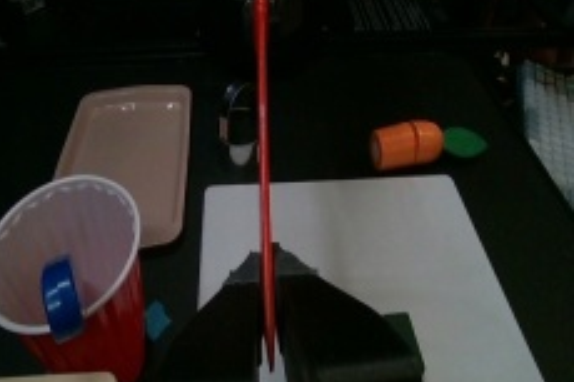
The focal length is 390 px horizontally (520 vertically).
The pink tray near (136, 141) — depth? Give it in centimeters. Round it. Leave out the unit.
52
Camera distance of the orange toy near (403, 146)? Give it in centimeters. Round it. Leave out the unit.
44
